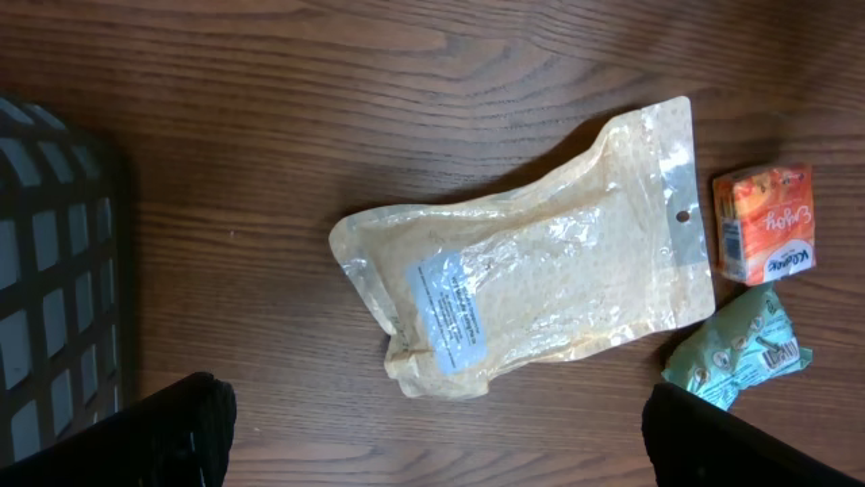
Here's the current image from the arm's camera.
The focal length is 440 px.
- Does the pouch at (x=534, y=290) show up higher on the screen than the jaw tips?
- yes
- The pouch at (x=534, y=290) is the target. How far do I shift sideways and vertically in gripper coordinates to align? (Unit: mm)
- 62 millimeters right; 71 millimeters down
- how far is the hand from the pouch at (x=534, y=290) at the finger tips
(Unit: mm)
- roughly 184 millimeters
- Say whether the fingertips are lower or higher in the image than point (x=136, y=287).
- lower
